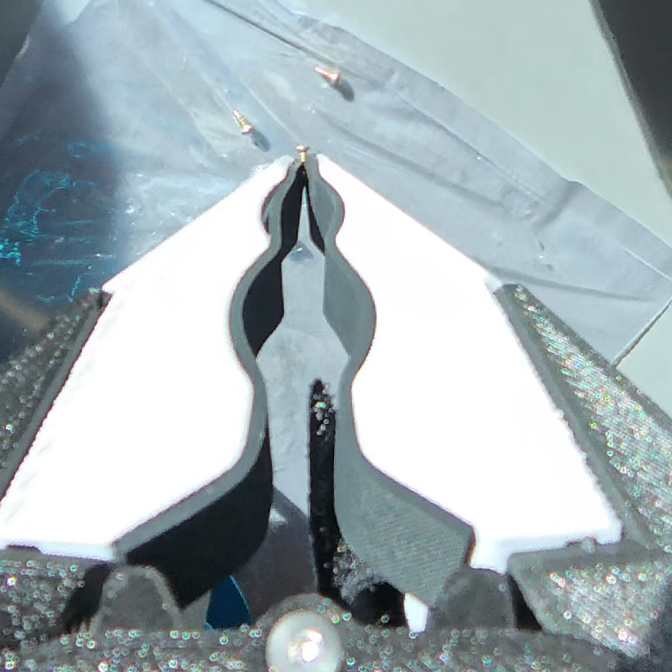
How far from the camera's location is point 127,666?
0.055m

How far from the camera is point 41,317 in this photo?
0.182 metres

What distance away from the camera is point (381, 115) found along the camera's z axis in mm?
155

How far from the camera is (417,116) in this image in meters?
0.156

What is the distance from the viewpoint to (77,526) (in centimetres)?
6.8

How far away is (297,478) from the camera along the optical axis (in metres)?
0.218

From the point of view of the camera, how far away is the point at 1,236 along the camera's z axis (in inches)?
6.62
